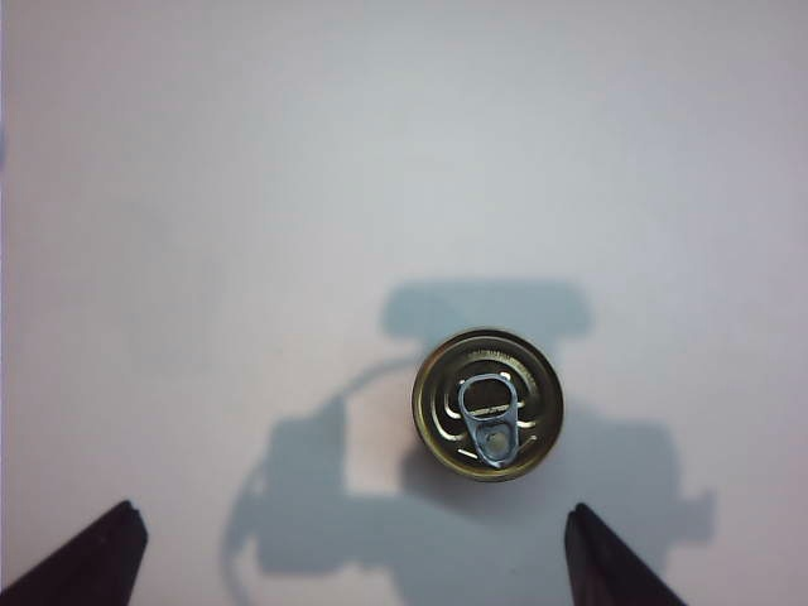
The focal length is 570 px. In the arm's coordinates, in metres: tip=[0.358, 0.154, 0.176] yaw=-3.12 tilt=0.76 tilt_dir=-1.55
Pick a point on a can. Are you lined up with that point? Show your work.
Can: at (486, 390)
Where the gripper would land, going straight down: (392, 463)
Offset right in the picture: about 0.035 m
Offset up in the picture: about 0.028 m
Picture right, in the arm's axes = (cos(yaw), sin(yaw)) = (cos(-3.12), sin(-3.12)) = (-1.000, -0.022)
Picture up, in the arm's axes = (-sin(yaw), cos(yaw)) = (0.022, -1.000)
Move = offset right * picture right + offset up * picture up = 0.035 * (-1.000, -0.022) + 0.028 * (0.022, -1.000) = (-0.034, -0.029) m
Goal = tip + move = (0.358, 0.154) + (-0.034, -0.029) = (0.324, 0.125) m
Length of the move = sqrt((-0.034)^2 + (-0.029)^2) = 0.045 m
Lined up (within 0.02 m)? 0.045 >= 0.02, so no
